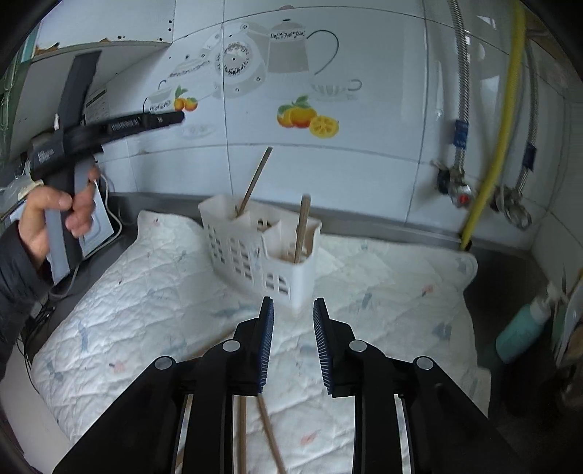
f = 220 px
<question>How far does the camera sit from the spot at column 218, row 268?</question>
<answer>~395 mm</answer>
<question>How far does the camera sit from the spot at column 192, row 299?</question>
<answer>~362 mm</answer>
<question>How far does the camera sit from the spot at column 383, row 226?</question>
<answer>~353 mm</answer>
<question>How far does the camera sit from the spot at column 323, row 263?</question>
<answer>~409 mm</answer>
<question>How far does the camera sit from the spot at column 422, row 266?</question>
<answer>~348 mm</answer>
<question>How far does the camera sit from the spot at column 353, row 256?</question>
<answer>~381 mm</answer>
